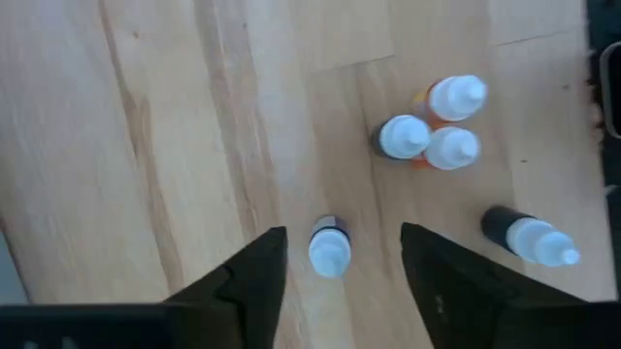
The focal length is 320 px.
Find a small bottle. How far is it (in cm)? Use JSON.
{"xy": [527, 236], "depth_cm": 12.6}
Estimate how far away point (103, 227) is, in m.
0.167
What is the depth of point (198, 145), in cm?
16.1
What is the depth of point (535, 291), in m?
0.061
